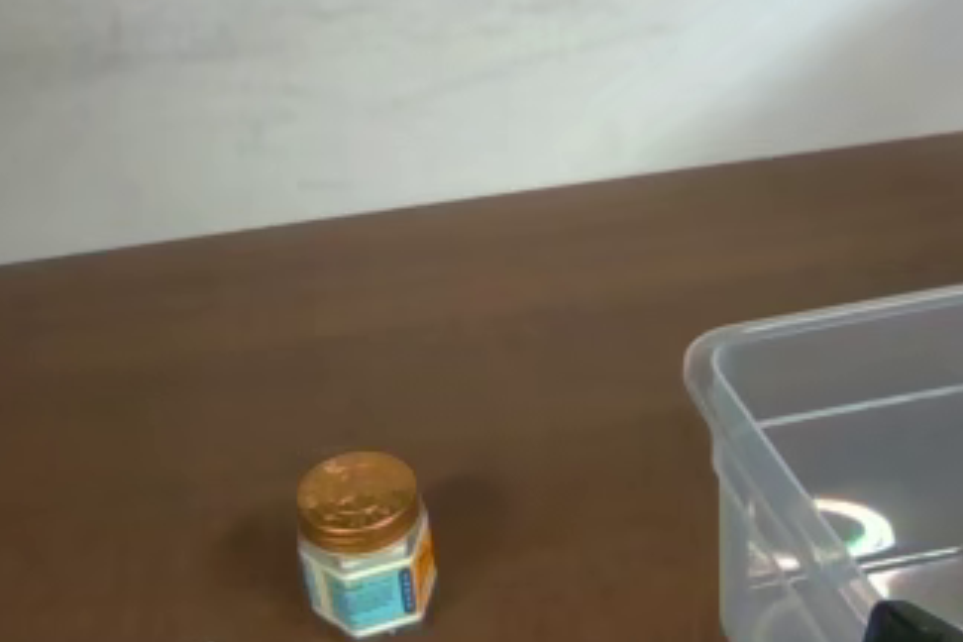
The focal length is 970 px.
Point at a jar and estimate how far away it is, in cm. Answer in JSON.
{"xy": [370, 572], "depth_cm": 30.8}
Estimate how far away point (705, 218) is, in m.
0.569
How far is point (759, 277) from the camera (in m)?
0.500
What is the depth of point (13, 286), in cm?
61.9
